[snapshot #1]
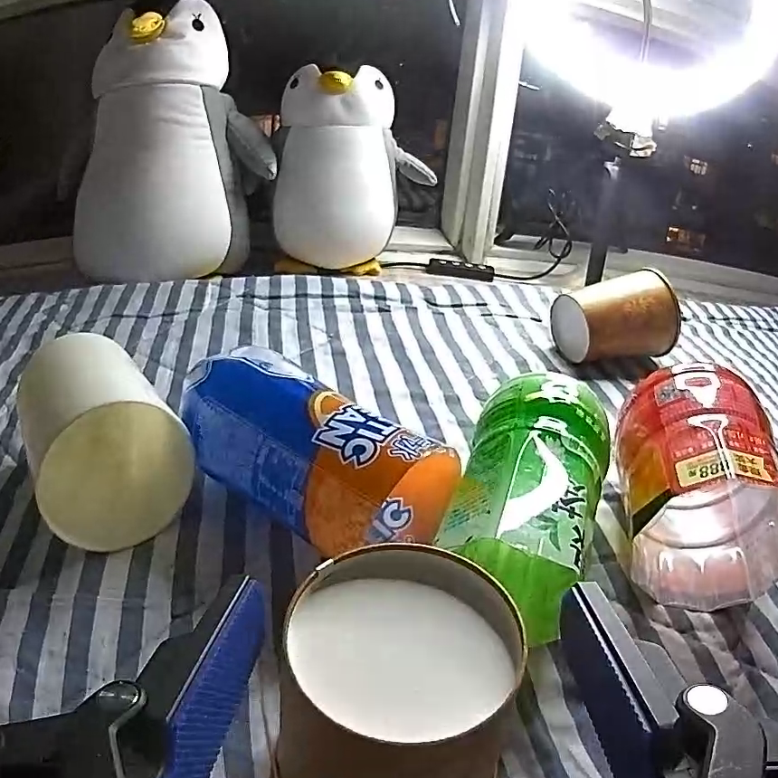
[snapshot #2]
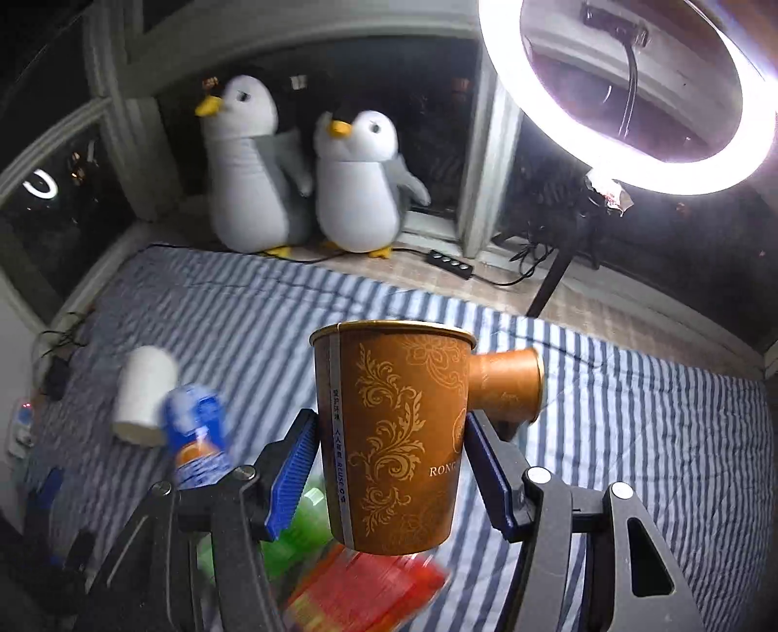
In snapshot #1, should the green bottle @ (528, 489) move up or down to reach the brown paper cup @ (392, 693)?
Down.
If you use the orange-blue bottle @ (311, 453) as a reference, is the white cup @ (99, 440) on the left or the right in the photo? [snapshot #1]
Left.
